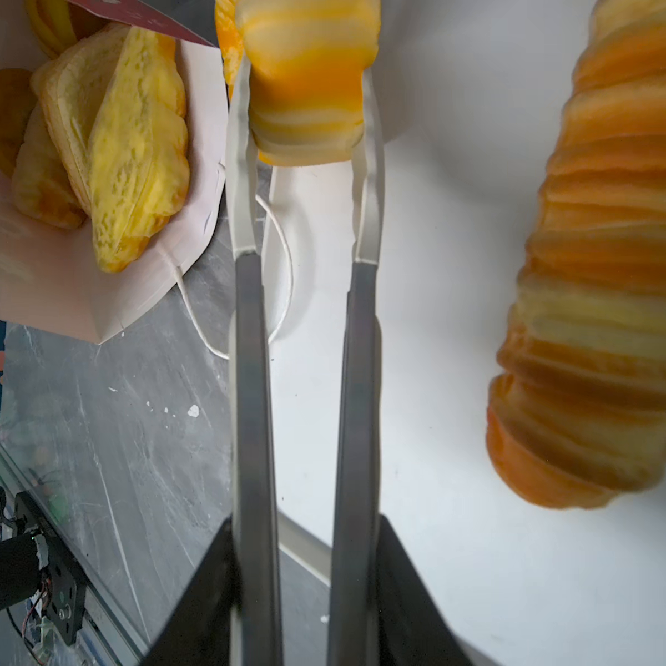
### As a diptych made by cutting this image in two, which panel shows the flaky pastry located at (131, 145), left or right?
Options: left | right
left

### Of the two sideways gaps around the flaky pastry located at (131, 145), is the gap to the left border the larger one?
Options: no | yes
no

### For the twisted loaf located at (627, 260) and the flaky pastry located at (131, 145) to be equally far from the camera by moving only the flaky pastry located at (131, 145), should the flaky pastry located at (131, 145) go toward the camera or away from the camera?
Options: away from the camera | toward the camera
toward the camera

### Suppose two grippers wait at opposite side edges of the image. Which one, left or right, has the shorter reach to the twisted loaf located at (627, 260)?
Options: left | right
right

